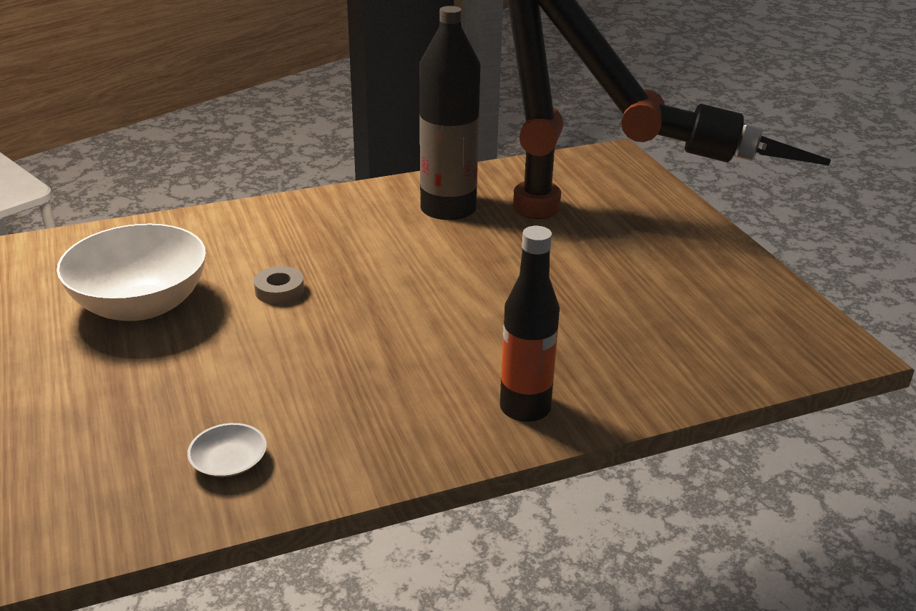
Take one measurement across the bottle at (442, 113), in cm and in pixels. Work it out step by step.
Actual span: about 8.6 cm
Endpoints: (419, 113), (479, 113)
Span in the image = 479 - 419 = 60 px
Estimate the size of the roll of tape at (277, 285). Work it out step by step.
Actual span: about 6.6 cm
Endpoints: (254, 285), (303, 285)
Span in the image = 303 - 254 = 49 px
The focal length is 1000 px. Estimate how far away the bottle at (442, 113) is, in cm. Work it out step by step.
Distance = focal length * actual span / span in the image = 1000 * 8.6 / 60 = 143.3 cm
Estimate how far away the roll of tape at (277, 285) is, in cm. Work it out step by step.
Distance = focal length * actual span / span in the image = 1000 * 6.6 / 49 = 134.7 cm
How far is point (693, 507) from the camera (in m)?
2.312
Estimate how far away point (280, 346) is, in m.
1.252
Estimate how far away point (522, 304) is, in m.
1.061
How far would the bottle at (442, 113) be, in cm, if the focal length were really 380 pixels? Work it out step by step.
Distance = focal length * actual span / span in the image = 380 * 8.6 / 60 = 54.5 cm
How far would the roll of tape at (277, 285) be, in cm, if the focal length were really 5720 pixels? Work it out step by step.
Distance = focal length * actual span / span in the image = 5720 * 6.6 / 49 = 770.4 cm
